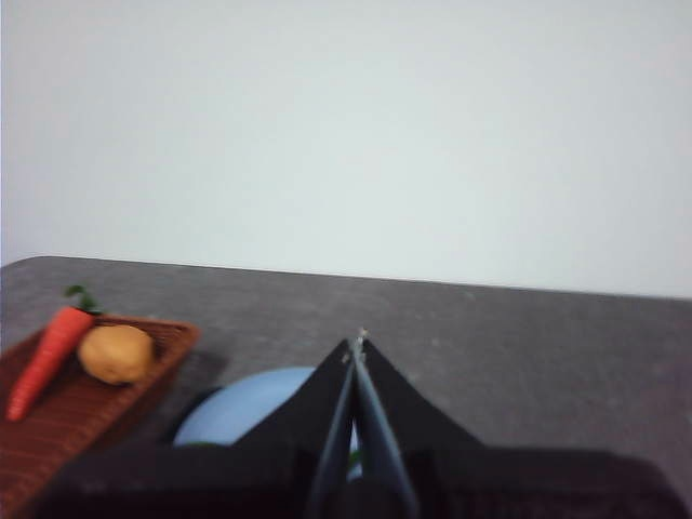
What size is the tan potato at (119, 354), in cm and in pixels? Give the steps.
True size ≈ 7.9 cm
Opposite edges: (78, 354), (152, 354)
Apparent size = 152 − 78 = 74 px
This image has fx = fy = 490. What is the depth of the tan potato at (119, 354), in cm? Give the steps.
Distance = focal length × true size ÷ apparent size = 490 × 7.9 ÷ 74 = 52.3 cm
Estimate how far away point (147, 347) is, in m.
0.541
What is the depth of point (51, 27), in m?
0.782
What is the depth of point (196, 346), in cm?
64.9
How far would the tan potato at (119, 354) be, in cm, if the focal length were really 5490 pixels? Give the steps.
Distance = focal length × true size ÷ apparent size = 5490 × 7.9 ÷ 74 = 586.1 cm
